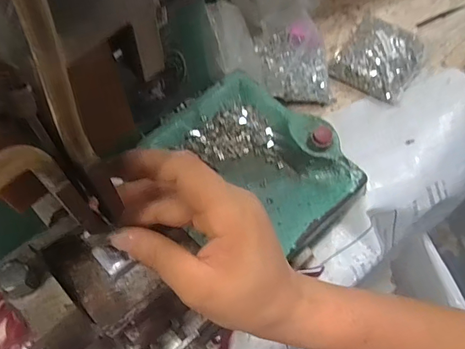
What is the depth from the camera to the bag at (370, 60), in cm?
53.6
